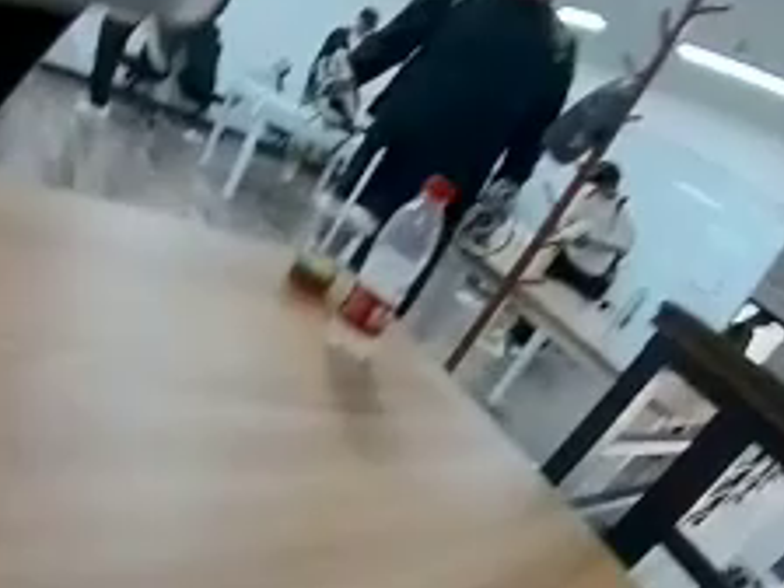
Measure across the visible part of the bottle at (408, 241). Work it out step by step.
Actual span ≈ 23.3 cm
Endpoints: (345, 347), (446, 179)
Span in the image = sqrt((446 - 345)^2 + (347 - 179)^2) = 196 px
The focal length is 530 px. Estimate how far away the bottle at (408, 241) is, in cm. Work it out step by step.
Distance from the camera = focal length * actual span / span in the image = 530 * 23.3 / 196 = 63.0 cm
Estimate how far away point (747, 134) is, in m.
4.355
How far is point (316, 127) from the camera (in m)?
3.609
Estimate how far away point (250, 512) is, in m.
0.375
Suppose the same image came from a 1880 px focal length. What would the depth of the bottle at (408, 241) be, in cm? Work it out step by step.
Distance from the camera = focal length * actual span / span in the image = 1880 * 23.3 / 196 = 223.5 cm
